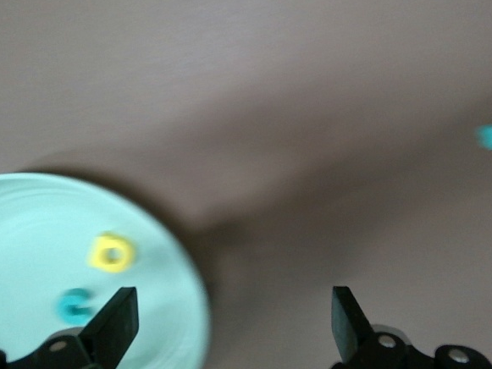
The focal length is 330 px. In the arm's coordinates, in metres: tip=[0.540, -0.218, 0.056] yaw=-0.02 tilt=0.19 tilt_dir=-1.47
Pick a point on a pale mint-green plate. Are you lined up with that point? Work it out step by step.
Pale mint-green plate: at (44, 220)
Going straight down, the gripper lands at: (239, 236)
Offset right in the picture: about -0.123 m
Offset up in the picture: about 0.020 m
Picture right, in the arm's axes = (cos(yaw), sin(yaw)) = (cos(-0.02), sin(-0.02)) = (1.000, -0.020)
Picture up, in the arm's axes = (-sin(yaw), cos(yaw)) = (0.020, 1.000)
Move = offset right * picture right + offset up * picture up = -0.123 * (1.000, -0.020) + 0.020 * (0.020, 1.000) = (-0.123, 0.022) m
New position = tip + move = (0.540, -0.218) + (-0.123, 0.022) = (0.417, -0.196) m
Distance to move = sqrt((-0.123)^2 + 0.022^2) = 0.125 m
Lined up (within 0.02 m)? 0.125 >= 0.02, so no
